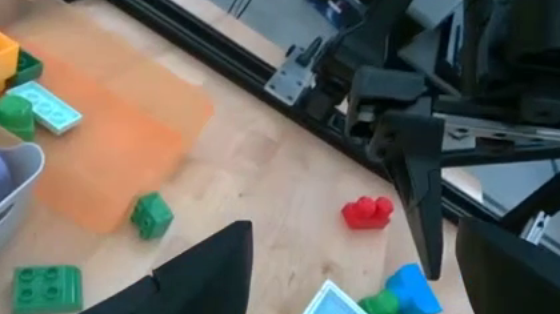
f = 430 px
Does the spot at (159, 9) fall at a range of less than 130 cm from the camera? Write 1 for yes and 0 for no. 1
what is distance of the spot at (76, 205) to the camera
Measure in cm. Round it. 39 cm
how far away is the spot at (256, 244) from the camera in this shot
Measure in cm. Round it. 47 cm
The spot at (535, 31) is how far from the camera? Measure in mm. 175 mm
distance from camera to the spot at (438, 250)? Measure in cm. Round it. 20 cm
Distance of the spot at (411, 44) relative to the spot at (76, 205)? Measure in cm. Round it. 77 cm
